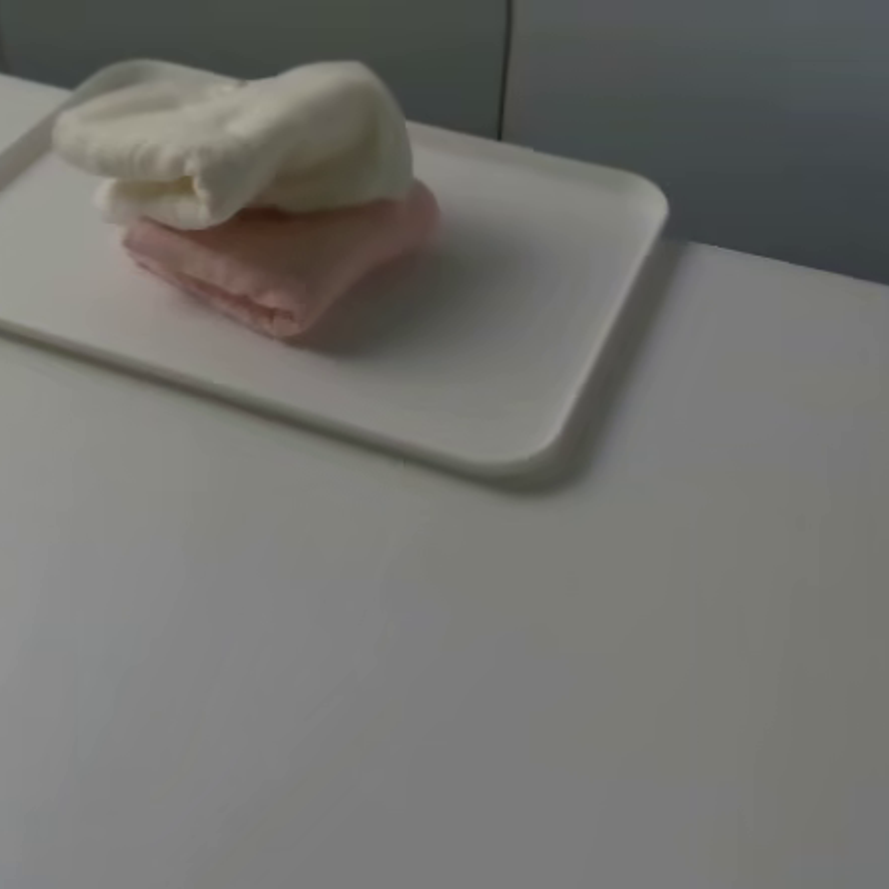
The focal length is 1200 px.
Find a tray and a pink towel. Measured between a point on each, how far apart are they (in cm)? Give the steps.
Tray: pixel (460, 358), depth ≈ 59.5 cm
Pink towel: pixel (270, 268), depth ≈ 57.8 cm
Gap in the image plane ≈ 10.1 cm
Depth gap = 59.5 − 57.8 = 1.7 cm
Straight-line distance = √(gap in the image plane² + depth gap²) = √(10.1² + 1.7²) = 10.2 cm
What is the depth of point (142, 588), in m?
0.494
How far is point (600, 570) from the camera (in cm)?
50.5
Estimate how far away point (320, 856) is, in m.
0.416
